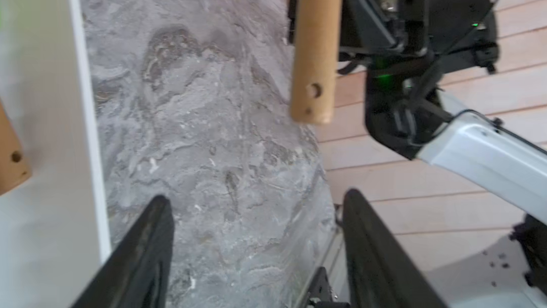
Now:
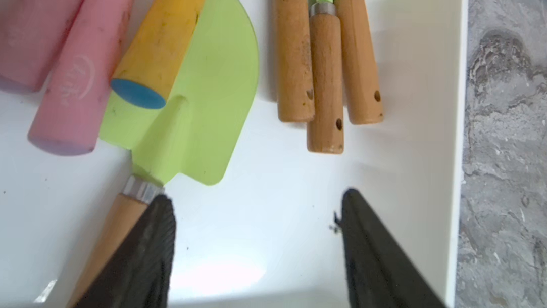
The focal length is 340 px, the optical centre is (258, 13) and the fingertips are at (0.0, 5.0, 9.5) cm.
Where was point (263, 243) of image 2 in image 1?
out of view
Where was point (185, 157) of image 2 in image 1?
out of view
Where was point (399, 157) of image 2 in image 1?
[54, 202]
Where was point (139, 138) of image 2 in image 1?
out of view
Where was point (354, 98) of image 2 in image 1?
out of view
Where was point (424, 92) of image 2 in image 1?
[63, 133]
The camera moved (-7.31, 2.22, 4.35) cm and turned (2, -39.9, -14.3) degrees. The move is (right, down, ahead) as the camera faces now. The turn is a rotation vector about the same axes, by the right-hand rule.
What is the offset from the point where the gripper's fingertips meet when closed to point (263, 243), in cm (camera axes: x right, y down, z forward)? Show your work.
In image 1: out of view, so can't triangulate
Estimated depth ≈ 20.2 cm
Right of the camera ≈ 0.3 cm
Down from the camera ≈ 12.8 cm
Offset = (right, down, depth) - fingertips = (0.3, 12.8, 20.2) - (0.0, 5.0, 9.5) = (0.3, 7.8, 10.7) cm
Is that point where the fingertips would close? no
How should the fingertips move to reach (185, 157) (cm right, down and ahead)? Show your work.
In image 1: out of view, so can't triangulate
Estimated depth ≈ 17.2 cm
Right of the camera ≈ -3.7 cm
Down from the camera ≈ 6.8 cm
Offset = (right, down, depth) - fingertips = (-3.7, 6.8, 17.2) - (0.0, 5.0, 9.5) = (-3.7, 1.8, 7.7) cm
Is that point where the fingertips would close? no
